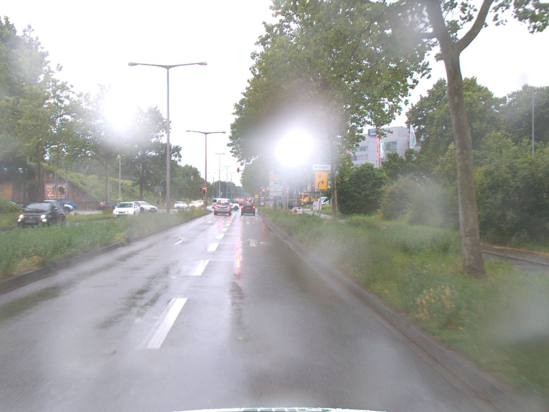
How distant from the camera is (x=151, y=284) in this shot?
33.4 ft

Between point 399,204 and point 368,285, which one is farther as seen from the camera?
point 399,204

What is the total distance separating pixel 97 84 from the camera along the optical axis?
55.4m

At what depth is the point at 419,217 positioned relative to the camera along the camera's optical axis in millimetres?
35579

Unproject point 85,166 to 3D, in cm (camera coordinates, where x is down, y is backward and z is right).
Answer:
(-387, -5680, -1954)

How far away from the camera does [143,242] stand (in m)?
20.0

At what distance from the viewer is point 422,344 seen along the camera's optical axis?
6.27 meters

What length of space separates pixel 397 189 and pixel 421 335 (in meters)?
37.6

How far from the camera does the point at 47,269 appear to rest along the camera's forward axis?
11195 millimetres

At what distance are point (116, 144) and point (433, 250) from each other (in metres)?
43.4

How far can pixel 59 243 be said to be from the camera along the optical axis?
1236cm

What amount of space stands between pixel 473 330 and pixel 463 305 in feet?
2.43

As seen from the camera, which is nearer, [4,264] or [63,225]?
[4,264]

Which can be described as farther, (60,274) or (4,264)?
(60,274)

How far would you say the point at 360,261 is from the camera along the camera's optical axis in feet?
35.3

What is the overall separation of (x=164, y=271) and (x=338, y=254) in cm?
391

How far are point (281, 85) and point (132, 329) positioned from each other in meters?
19.4

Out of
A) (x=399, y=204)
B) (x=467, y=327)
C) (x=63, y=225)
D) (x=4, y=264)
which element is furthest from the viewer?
(x=399, y=204)

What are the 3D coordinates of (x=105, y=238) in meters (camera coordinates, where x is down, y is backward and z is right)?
(0.94, -16.55, -5.11)

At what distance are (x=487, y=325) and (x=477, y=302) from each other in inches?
9.8

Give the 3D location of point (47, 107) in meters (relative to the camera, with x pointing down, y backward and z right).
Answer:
(-5.90, -34.60, -14.36)

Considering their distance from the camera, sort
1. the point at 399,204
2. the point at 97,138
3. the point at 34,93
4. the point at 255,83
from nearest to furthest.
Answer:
the point at 34,93 → the point at 255,83 → the point at 399,204 → the point at 97,138

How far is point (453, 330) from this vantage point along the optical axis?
6.17m
